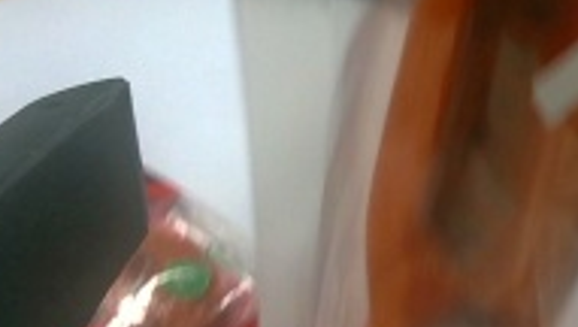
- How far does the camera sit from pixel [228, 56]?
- 45 centimetres.
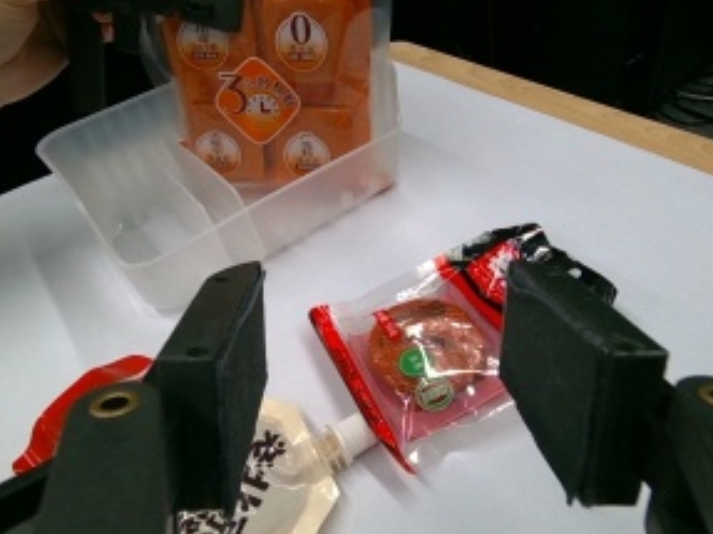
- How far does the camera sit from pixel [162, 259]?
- 32 centimetres.
